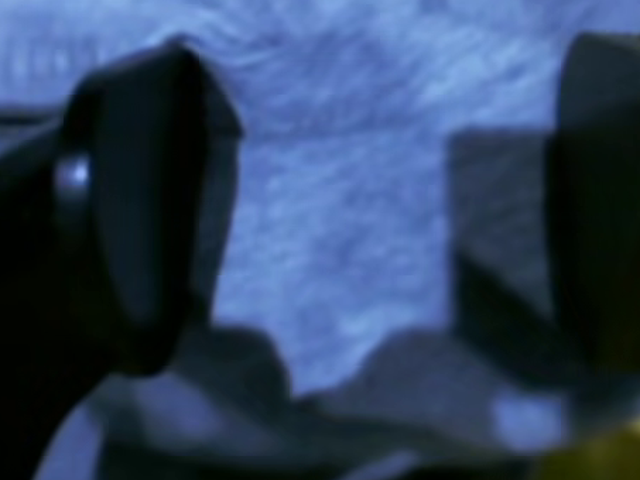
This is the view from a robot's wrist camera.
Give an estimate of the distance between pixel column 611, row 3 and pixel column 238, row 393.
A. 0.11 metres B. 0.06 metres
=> A
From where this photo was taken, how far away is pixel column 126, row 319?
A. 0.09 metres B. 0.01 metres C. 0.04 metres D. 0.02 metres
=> A
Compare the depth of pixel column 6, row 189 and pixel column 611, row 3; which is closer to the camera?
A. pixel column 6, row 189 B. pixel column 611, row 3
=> A
